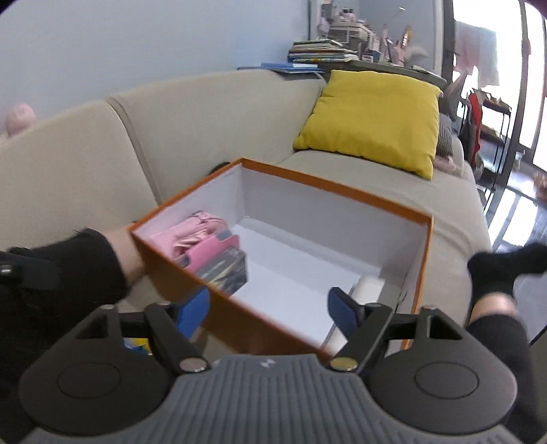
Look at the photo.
The distance between the lens and the spot at [311, 330] is twenty-nine centimetres.
Going straight from the orange box seen at [239, 318] to the dark printed pack seen at [226, 272] covers ten centimetres.
The distance separating the yellow cushion seen at [373, 120] and the beige sofa seen at [85, 164] is roughly seventy-seven centimetres.
The distance from the camera to the beige sofa seen at [85, 164] is thirty-four centimetres.
